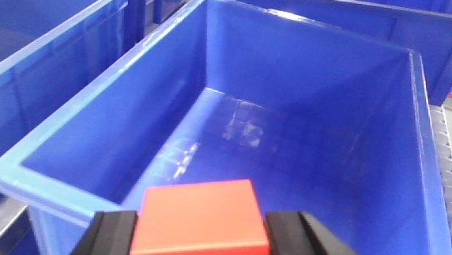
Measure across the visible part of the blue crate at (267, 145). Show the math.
Real span ≈ 38.3 cm
Edges: (38, 125), (436, 160)
Span in the image = √((436 − 38)² + (160 − 125)²) = 400 px
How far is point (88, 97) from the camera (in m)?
0.40
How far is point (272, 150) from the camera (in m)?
0.64
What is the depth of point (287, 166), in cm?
61.1
